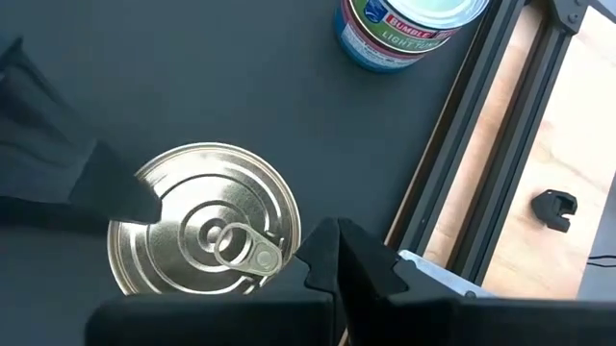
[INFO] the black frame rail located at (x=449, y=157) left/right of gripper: right
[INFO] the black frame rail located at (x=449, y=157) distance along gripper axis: 0.132 m
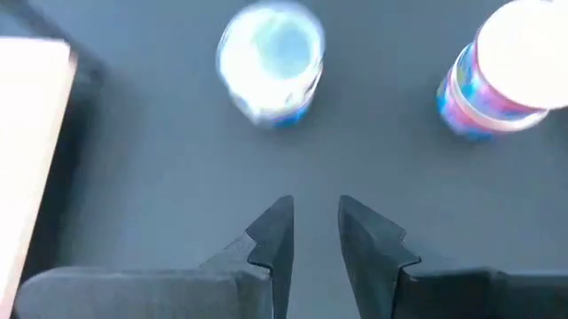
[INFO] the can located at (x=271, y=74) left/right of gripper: left
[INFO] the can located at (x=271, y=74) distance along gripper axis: 0.147 m
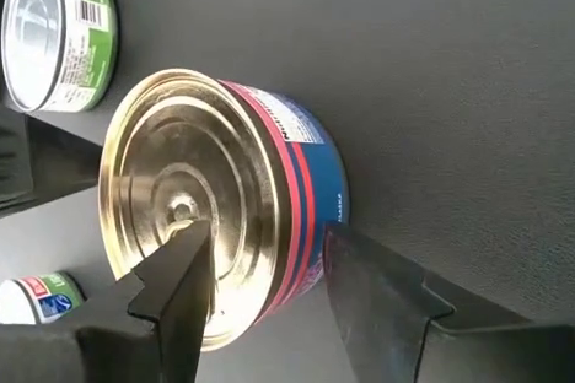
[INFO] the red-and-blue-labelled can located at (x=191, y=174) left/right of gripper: left
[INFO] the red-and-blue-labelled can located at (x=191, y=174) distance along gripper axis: 0.014 m
